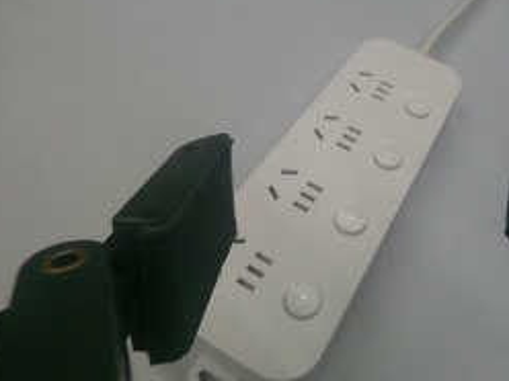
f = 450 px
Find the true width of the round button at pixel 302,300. 14mm.
